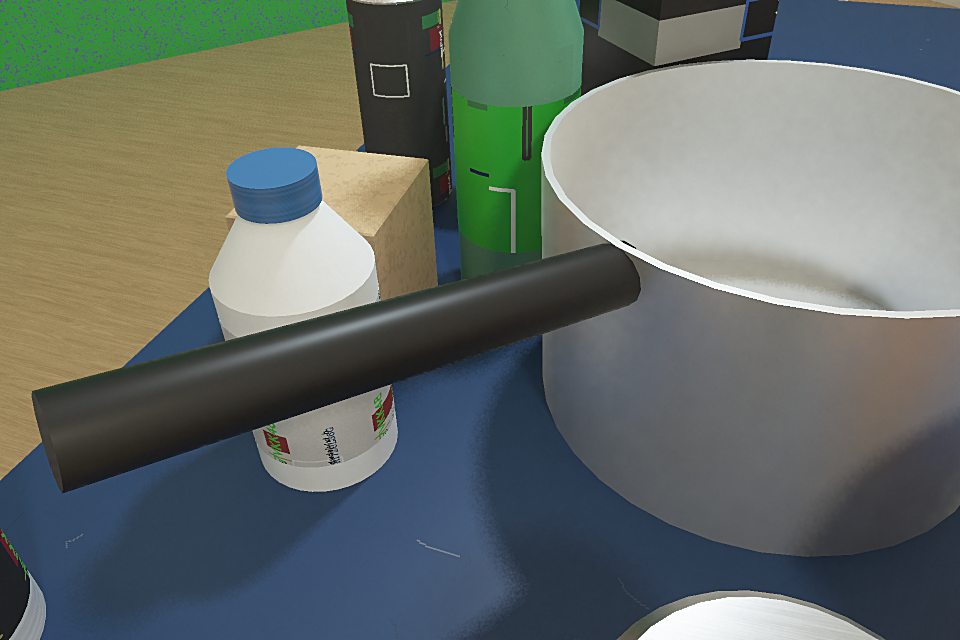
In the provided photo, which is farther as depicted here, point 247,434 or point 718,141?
point 718,141

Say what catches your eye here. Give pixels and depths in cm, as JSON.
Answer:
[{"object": "pot", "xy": [679, 348], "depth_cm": 25.0}]

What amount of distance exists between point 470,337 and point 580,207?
180 millimetres

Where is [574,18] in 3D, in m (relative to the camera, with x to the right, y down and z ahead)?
(0.040, -0.128, 0.330)

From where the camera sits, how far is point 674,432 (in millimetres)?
272

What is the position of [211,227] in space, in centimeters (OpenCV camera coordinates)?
(-63.6, -21.9, 184.1)

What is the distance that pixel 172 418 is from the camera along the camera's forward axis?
6.44 inches

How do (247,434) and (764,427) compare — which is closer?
(764,427)

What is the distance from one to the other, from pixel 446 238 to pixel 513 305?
0.845 ft

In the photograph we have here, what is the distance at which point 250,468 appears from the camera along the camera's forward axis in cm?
33.0

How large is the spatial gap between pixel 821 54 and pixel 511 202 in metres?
0.471

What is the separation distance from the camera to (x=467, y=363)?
37.9 cm

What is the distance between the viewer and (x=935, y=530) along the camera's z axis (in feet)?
0.972

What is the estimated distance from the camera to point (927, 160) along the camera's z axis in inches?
13.93

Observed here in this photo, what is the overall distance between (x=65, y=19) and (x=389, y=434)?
2.778 m

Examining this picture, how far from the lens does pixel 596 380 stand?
29.1 cm

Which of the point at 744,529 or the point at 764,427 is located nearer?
the point at 764,427

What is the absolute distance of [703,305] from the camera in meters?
0.235
